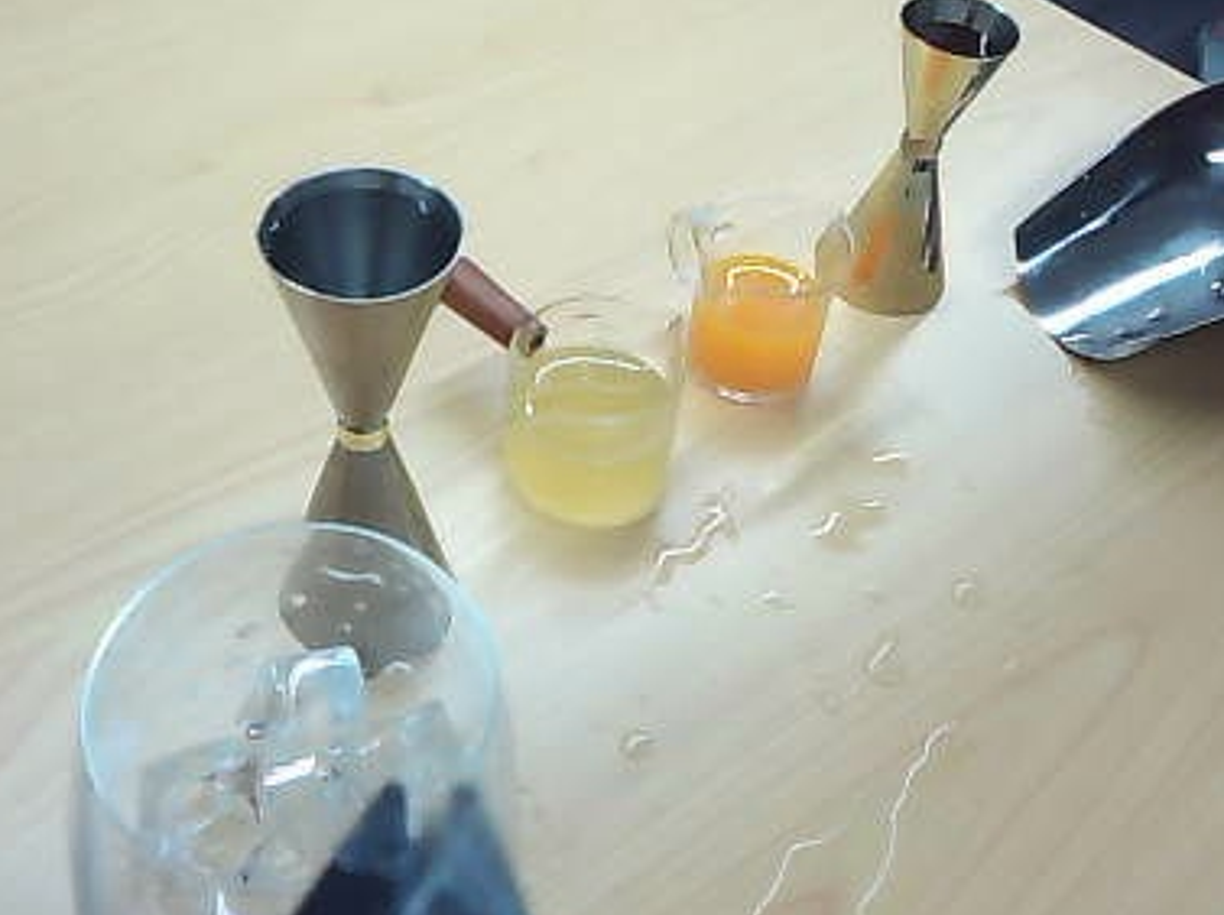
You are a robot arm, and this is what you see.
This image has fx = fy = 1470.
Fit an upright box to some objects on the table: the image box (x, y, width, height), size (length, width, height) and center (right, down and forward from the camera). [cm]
1. small glass pitcher: [503, 295, 182, 234]; [7.1, 5.9, 4.1]; [-0.8, -1.4, 52.3] cm
2. small glass pitcher: [669, 195, 182, 207]; [10.5, 6.7, 4.8]; [5.5, -7.3, 57.6] cm

